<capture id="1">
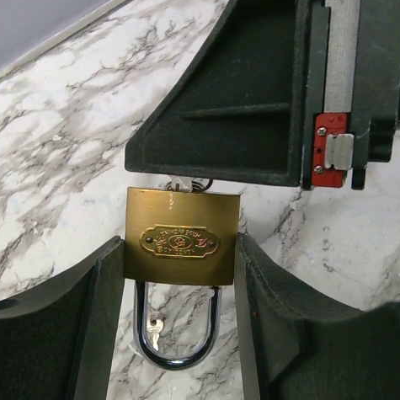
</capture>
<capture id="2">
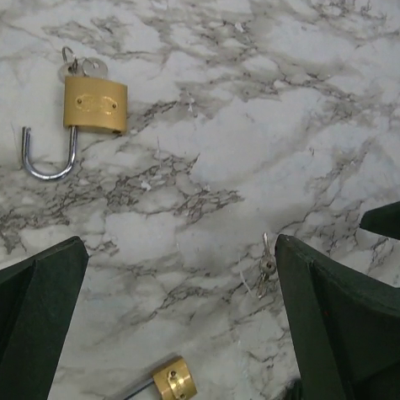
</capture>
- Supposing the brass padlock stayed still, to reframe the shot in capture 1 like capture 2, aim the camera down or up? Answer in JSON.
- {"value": "down"}
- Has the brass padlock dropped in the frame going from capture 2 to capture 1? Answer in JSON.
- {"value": "yes"}
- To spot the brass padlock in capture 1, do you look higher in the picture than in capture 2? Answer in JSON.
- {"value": "no"}
